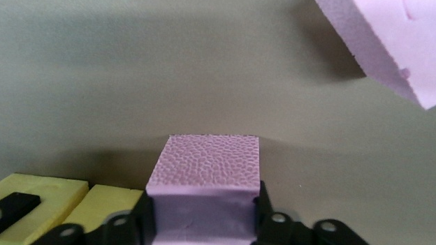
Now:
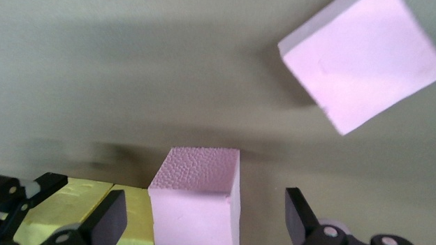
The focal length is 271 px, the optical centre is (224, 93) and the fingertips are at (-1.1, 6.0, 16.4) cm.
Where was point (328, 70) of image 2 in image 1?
[415, 13]
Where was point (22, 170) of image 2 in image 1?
out of view
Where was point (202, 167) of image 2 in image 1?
[215, 158]
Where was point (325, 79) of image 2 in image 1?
[410, 27]
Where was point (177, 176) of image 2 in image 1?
[184, 168]
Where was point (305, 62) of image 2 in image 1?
[383, 0]
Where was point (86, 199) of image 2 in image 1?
[51, 203]
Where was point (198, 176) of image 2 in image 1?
[211, 168]
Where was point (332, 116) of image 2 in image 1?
[414, 82]
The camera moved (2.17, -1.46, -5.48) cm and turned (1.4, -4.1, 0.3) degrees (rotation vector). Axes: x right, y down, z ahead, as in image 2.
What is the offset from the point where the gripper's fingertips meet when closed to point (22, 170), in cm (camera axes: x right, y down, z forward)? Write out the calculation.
Match in image 1: out of view, so can't triangulate
Depth ≈ 27.2 cm
Right of the camera ≈ -20.5 cm
Down from the camera ≈ 7.8 cm
From the fingertips = (right, down, depth) - fingertips = (-20.5, 7.8, 27.2) - (-1.1, 6.0, 16.4) = (-19.4, 1.8, 10.8) cm
Between the fingers? no
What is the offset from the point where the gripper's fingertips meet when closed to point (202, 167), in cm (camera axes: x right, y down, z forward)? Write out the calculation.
Match in image 1: (215, 158)
Lens distortion: small
Corrected for the turn = (215, 158) rotated by (-1.4, 4.1, -0.3) degrees = (235, 165)
Disparity in x = 235 - 202 = 33 px
Pixels from centre = 235 - 224 = 11 px
Depth = (focal length × move right - pixels from centre × move ahead) / disparity = (271 × 2.17 - 11 × (-5.48)) / 33 = (588.07 - (-60.28)) / 33 = 648.35 / 33 = 19.6 cm
Right of the camera = (x - centre x) × depth / focal length = (202 - 224) × 19.6 / 271 = -1.6 cm
Down from the camera = (y - centre y) × depth / focal length = (167 - 93) × 19.6 / 271 = 5.4 cm
From the fingertips = (right, down, depth) - fingertips = (-1.6, 5.4, 19.6) - (-1.1, 6.0, 16.4) = (-0.5, -0.6, 3.2) cm
Between the fingers? no
